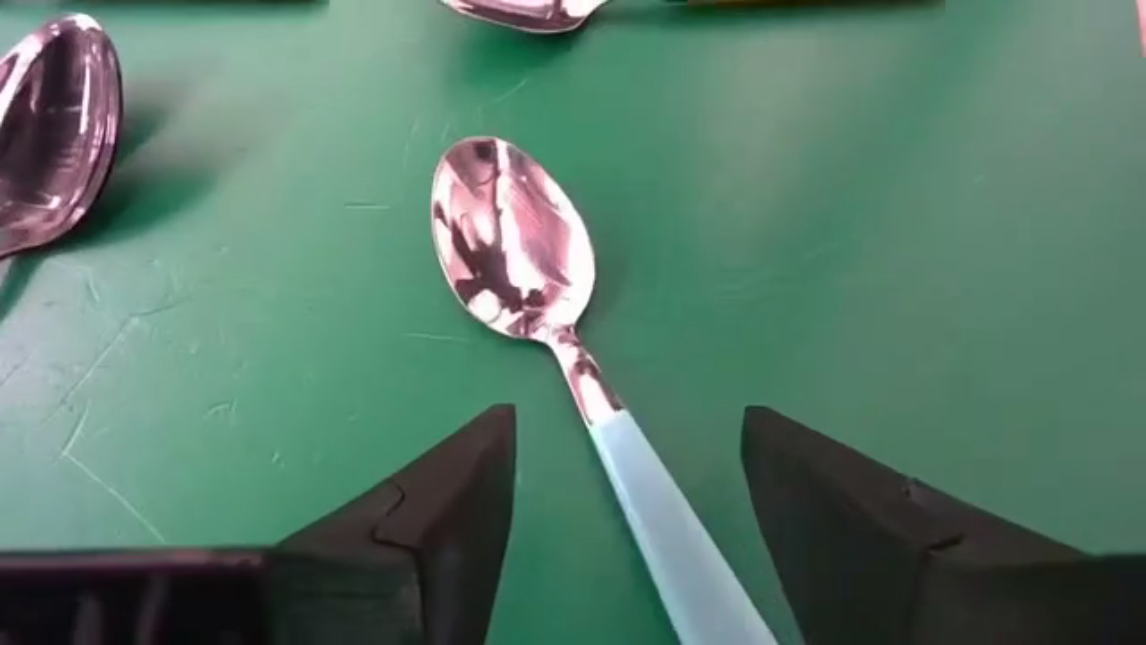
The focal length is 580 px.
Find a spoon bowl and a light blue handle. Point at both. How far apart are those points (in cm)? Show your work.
Spoon bowl: pixel (61, 83), depth: about 16.1 cm
Light blue handle: pixel (713, 617), depth: about 11.4 cm
Gap in the image plane: about 21.3 cm
Depth gap = 16.1 - 11.4 = 4.7 cm
Total distance = sqrt(gap in the image plane^2 + depth gap^2) = sqrt(21.3^2 + 4.7^2) = 21.8 cm
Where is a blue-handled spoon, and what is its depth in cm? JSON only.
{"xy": [511, 235], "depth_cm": 14.4}
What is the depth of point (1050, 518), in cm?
12.6
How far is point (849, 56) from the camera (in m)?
0.19
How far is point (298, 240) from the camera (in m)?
0.16
